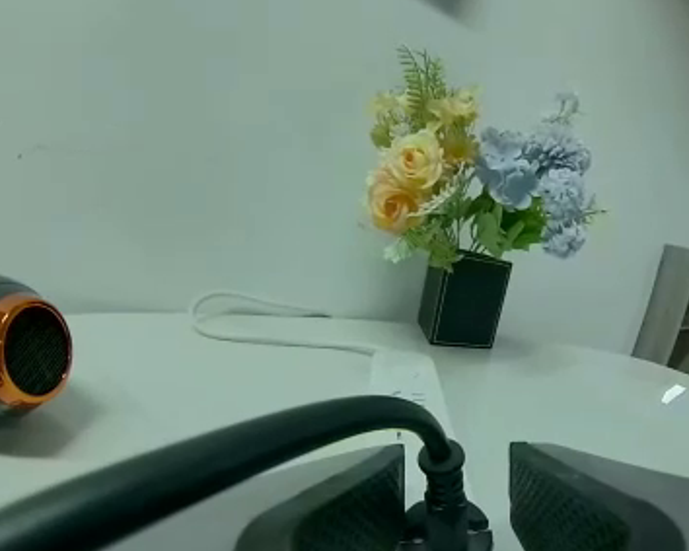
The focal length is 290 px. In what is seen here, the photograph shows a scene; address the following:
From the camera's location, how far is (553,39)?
394mm

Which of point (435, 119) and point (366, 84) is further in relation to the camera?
point (366, 84)

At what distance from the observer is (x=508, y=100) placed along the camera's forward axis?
41.0 cm

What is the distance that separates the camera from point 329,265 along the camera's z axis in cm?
42.1

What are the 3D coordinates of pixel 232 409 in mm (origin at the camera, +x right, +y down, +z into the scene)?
(-90, 99, 221)

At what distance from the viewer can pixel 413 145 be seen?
0.191 metres

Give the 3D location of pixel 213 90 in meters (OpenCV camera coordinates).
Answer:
(-0.171, -0.220, 0.345)

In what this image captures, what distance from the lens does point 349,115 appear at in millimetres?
381

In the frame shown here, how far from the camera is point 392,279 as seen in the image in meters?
0.442

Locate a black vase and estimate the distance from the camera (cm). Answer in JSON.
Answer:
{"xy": [466, 300], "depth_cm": 33.6}

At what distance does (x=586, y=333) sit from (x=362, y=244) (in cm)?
66.2

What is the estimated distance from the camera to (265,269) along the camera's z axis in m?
0.406

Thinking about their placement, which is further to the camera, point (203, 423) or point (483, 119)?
point (483, 119)

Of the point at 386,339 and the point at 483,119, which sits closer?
the point at 386,339

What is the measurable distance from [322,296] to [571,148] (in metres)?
0.351

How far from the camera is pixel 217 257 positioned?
39.1cm

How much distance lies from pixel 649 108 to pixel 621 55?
19.6 centimetres

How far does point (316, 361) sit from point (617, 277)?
0.826 metres
